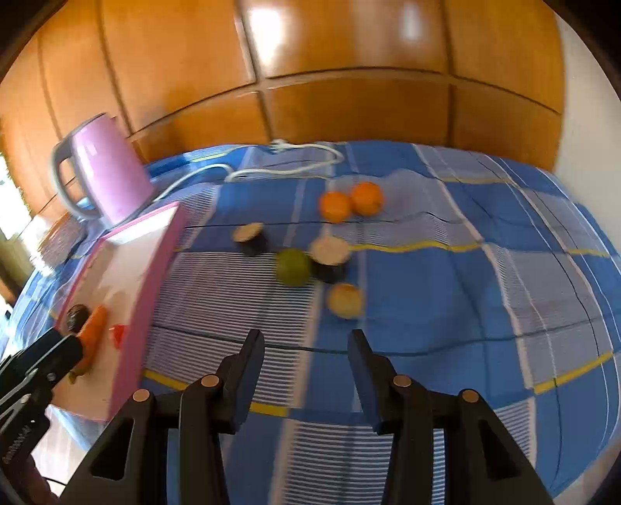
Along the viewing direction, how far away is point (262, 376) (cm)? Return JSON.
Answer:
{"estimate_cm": 15.3}
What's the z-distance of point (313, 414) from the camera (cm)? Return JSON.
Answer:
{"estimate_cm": 12.9}
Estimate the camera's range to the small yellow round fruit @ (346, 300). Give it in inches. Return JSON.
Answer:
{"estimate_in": 6.7}
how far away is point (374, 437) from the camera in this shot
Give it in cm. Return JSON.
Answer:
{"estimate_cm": 11.1}
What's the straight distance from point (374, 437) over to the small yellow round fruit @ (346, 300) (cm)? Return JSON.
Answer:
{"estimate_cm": 9.7}
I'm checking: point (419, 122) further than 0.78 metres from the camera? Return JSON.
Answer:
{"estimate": false}
